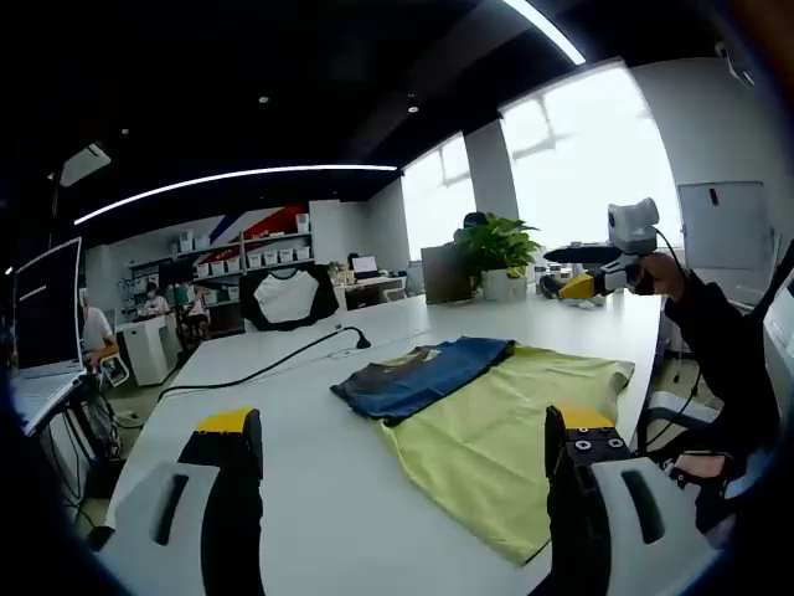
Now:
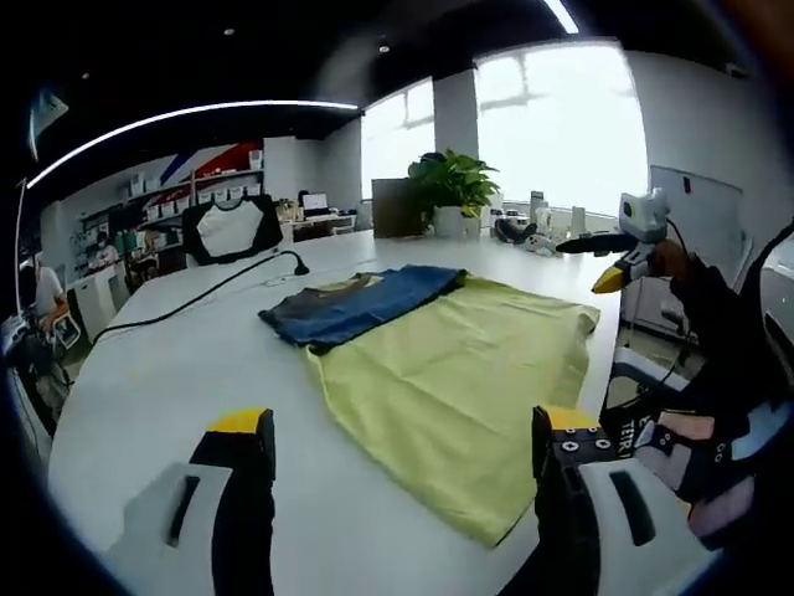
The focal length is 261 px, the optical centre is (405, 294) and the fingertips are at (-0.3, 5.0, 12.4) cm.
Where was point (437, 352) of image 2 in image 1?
[490, 420]
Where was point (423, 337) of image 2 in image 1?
[479, 408]
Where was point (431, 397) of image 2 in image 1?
[486, 459]
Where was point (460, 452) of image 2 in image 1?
[506, 498]
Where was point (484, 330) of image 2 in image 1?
[530, 399]
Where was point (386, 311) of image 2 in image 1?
[445, 385]
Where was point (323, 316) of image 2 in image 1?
[390, 391]
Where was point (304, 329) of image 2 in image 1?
[375, 404]
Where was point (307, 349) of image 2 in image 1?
[381, 422]
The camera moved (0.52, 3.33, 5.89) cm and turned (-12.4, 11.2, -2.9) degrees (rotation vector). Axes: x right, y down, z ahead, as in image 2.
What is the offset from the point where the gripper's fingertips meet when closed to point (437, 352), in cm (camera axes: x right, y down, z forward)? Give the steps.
In image 1: (490, 420)
Lens distortion: too large to triangulate
Estimated depth: about 26.3 cm
Right of the camera = (x - centre x) * depth / focal length = (437 - 405) * 26.3 / 261 = 3.2 cm
Down from the camera = (y - centre y) * depth / focal length = (352 - 294) * 26.3 / 261 = 5.8 cm
Offset = (right, down, depth) - fingertips = (3.2, 5.8, 26.3) - (-0.3, 5.0, 12.4) = (3.5, 0.8, 13.9) cm
Is that point where the fingertips would close? no
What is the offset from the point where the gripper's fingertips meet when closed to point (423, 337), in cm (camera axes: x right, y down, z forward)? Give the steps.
In image 1: (479, 408)
Lens distortion: small
Corrected for the turn = (479, 408) rotated by (12.4, -11.2, 2.9) degrees = (419, 345)
Parallax in y = 345 - 337 = 8 px, too small to triangulate
Estimated depth: about 29.3 cm
Right of the camera = (x - centre x) * depth / focal length = (423 - 405) * 29.3 / 261 = 2.0 cm
Down from the camera = (y - centre y) * depth / focal length = (337 - 294) * 29.3 / 261 = 4.8 cm
Offset = (right, down, depth) - fingertips = (2.0, 4.8, 29.3) - (-0.3, 5.0, 12.4) = (2.3, -0.2, 16.9) cm
Is that point where the fingertips would close? no
